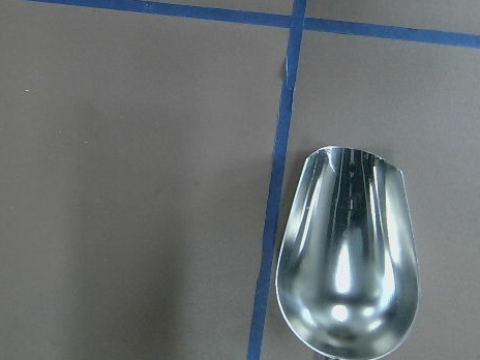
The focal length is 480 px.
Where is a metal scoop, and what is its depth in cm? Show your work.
Pixel: (347, 268)
Endpoints: (277, 258), (417, 258)
Size in pixels = 417 − 277 = 140 px
Physical size ≈ 10.0 cm
Distance = focal length × physical size ÷ size in pixels = 480 × 10.0 ÷ 140 = 34.3 cm
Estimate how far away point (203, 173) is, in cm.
38.4
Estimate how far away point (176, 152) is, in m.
0.39
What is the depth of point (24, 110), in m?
0.40
